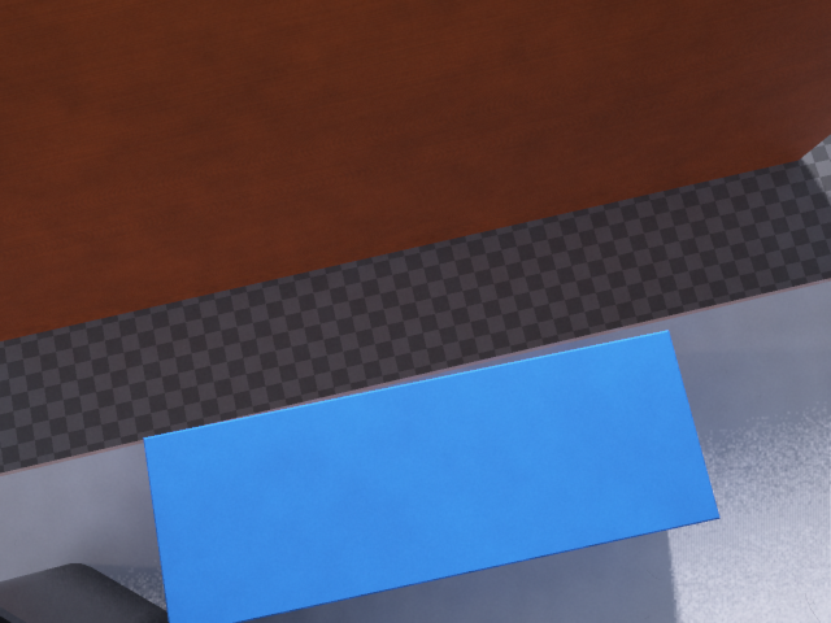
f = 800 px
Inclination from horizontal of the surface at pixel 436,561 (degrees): 0
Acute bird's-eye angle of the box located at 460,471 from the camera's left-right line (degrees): 12
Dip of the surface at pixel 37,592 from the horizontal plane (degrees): 90
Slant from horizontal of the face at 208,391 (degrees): 0
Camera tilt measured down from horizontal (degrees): 79
